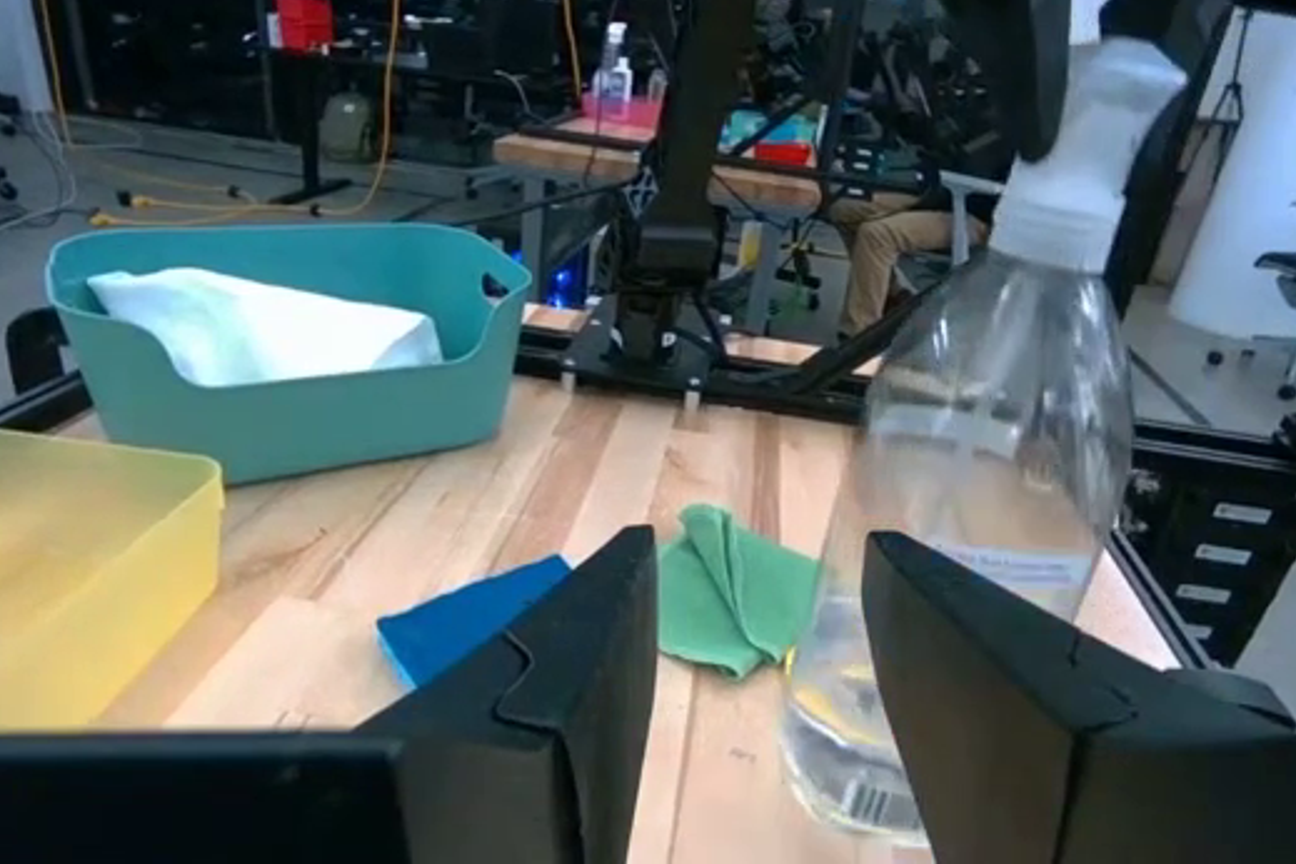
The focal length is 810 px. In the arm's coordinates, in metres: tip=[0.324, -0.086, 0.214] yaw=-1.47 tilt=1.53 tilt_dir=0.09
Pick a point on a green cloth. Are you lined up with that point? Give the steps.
Green cloth: pixel (730, 593)
Where the gripper would land if lowered vertically: below the picture
Gap right in the picture ≈ 0.038 m
Gap up in the picture ≈ 0.299 m
Picture right, in the arm's axes = (cos(yaw), sin(yaw)) = (cos(-1.47), sin(-1.47)) = (0.101, -0.995)
Picture up, in the arm's axes = (-sin(yaw), cos(yaw)) = (0.995, 0.101)
Move = gap right × picture right + gap up × picture up = 0.038 × (0.101, -0.995) + 0.299 × (0.995, 0.101) = (0.301, -0.008) m
Goal = tip + move = (0.324, -0.086) + (0.301, -0.008) = (0.625, -0.094) m
Distance to move = √(0.301² + (-0.008)²) = 0.301 m
Lined up (within 0.02 m)? 0.301 ≥ 0.02, so no
